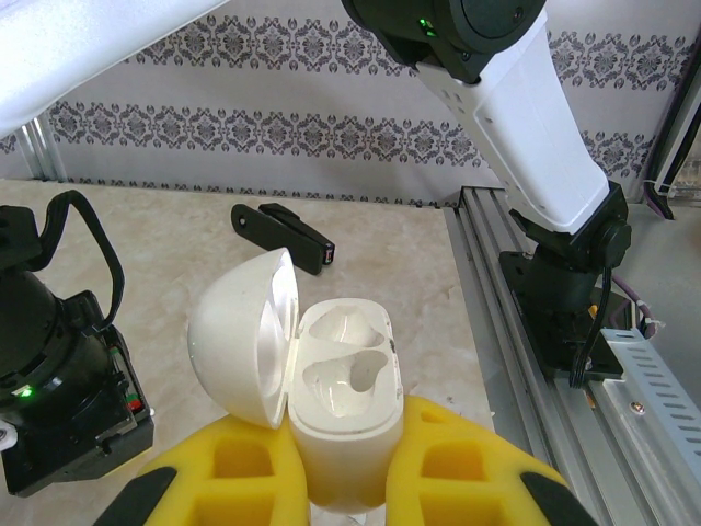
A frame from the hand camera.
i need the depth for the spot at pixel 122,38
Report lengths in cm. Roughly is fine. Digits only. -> 14
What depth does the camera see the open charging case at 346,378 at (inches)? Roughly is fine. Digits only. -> 3
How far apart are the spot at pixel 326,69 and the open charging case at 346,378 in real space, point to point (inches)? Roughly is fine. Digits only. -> 25
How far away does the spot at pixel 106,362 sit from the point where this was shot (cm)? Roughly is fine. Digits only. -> 24
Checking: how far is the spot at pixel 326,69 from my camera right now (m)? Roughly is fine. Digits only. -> 0.64
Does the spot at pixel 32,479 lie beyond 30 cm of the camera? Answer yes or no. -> No
